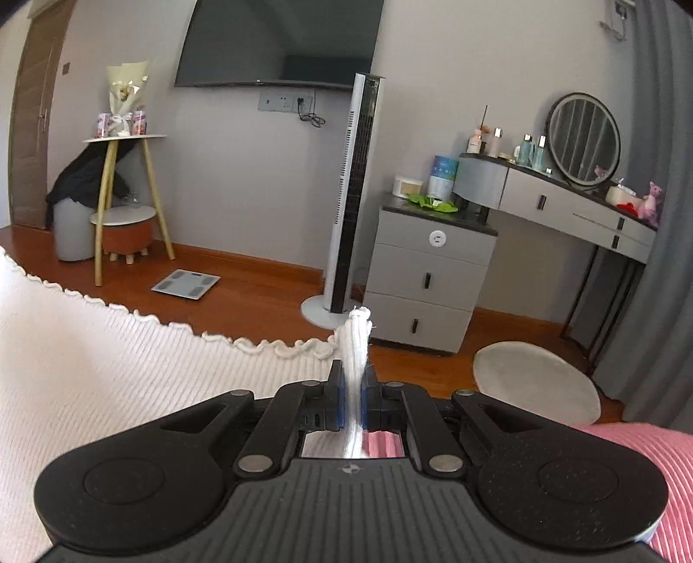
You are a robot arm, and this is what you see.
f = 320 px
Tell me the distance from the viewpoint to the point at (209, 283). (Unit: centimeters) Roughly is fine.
Roughly 145 centimeters
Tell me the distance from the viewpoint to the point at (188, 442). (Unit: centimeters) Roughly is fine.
Roughly 6 centimeters
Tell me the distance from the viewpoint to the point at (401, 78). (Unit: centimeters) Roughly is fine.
Roughly 114 centimeters
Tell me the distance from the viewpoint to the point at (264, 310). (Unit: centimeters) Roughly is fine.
Roughly 135 centimeters
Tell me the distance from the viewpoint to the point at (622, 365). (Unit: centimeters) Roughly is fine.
Roughly 100 centimeters
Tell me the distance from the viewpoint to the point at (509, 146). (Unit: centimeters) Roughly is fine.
Roughly 118 centimeters
